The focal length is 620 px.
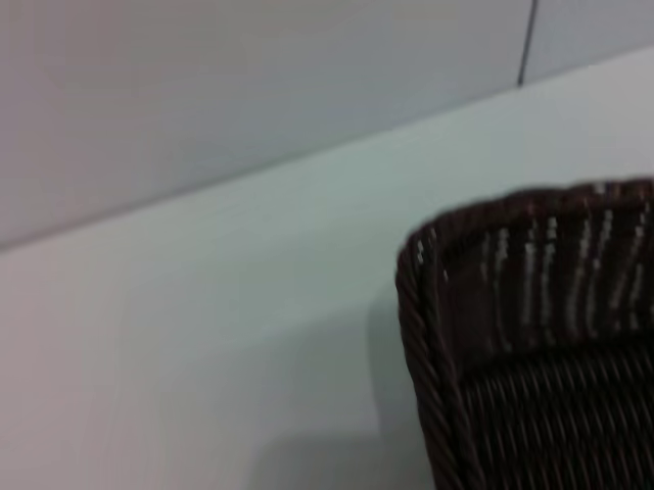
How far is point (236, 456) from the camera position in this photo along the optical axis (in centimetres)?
39.6

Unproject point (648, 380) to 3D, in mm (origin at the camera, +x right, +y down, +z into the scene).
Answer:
(203, 82, 388)

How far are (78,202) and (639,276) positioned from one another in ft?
1.39

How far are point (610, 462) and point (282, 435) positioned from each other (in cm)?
19.4

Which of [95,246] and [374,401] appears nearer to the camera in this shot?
[374,401]

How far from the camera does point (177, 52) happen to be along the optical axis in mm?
437

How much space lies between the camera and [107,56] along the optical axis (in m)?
0.42

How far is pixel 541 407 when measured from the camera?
383mm

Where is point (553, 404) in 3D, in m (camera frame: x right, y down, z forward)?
(0.142, 0.096, 0.383)

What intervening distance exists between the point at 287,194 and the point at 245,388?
0.18 m

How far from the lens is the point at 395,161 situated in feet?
1.77

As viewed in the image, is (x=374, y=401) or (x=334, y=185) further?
(x=334, y=185)

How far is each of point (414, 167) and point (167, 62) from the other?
0.716 feet

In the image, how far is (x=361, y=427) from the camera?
0.40m

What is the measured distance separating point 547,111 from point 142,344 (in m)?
0.39

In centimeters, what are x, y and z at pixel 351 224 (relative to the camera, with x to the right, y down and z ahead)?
(2.5, -1.9, 50.4)

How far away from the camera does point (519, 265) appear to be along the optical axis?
422mm

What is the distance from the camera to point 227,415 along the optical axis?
0.41m

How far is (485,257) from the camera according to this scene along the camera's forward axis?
0.42 m

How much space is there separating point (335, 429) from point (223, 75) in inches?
10.43

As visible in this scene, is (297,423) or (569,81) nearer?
(297,423)
